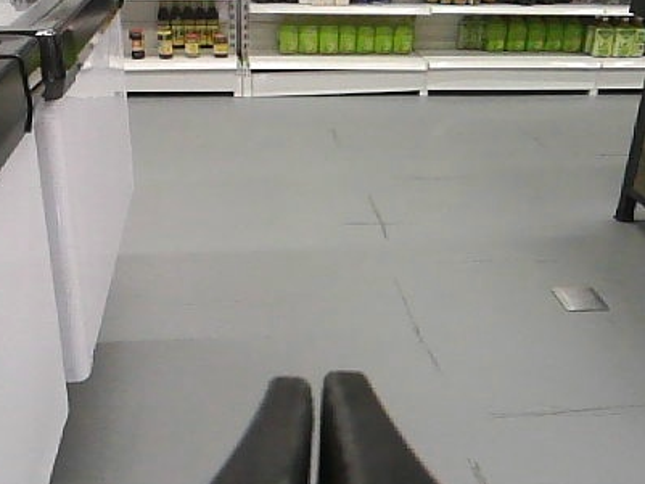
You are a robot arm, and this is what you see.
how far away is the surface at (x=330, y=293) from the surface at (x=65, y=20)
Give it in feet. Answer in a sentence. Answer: It's about 3.9 ft.
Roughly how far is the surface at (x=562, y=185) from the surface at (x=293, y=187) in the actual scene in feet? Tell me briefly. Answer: roughly 3.2 ft
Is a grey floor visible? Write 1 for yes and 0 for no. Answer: 1
